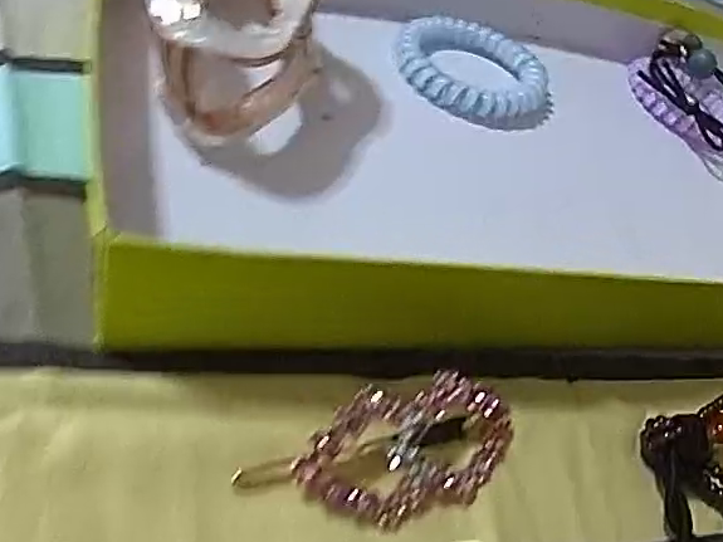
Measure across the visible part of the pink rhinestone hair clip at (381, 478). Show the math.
Real span ≈ 2.9 cm
Edges: (354, 397), (397, 527)
Span in pixels = √((397 − 354)² + (527 − 397)²) = 137 px
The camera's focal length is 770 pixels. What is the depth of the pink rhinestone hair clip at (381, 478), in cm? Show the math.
Distance from the camera = focal length × real span ÷ span in pixels = 770 × 2.9 ÷ 137 = 16.3 cm
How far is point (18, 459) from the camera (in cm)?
14.2
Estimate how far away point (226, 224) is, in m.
0.183
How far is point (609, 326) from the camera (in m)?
0.174
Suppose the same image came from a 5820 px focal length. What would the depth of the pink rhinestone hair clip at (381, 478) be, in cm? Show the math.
Distance from the camera = focal length × real span ÷ span in pixels = 5820 × 2.9 ÷ 137 = 123.2 cm
